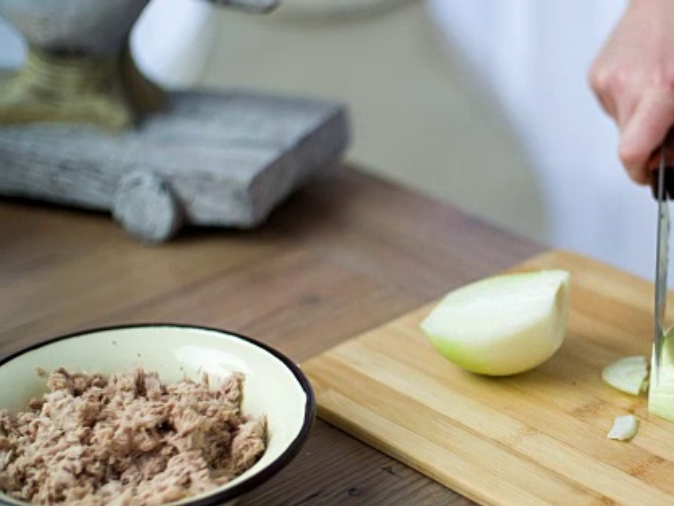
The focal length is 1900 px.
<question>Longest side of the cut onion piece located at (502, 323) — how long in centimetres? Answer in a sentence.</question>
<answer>A ruler laid along the cut onion piece located at (502, 323) would read about 8.7 centimetres.</answer>
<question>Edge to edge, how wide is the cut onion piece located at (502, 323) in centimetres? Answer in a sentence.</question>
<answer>From the image, the width of the cut onion piece located at (502, 323) is estimated at 6.0 centimetres.</answer>
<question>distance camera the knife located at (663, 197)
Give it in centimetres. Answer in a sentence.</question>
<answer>The depth of the knife located at (663, 197) is 116.6 centimetres.</answer>
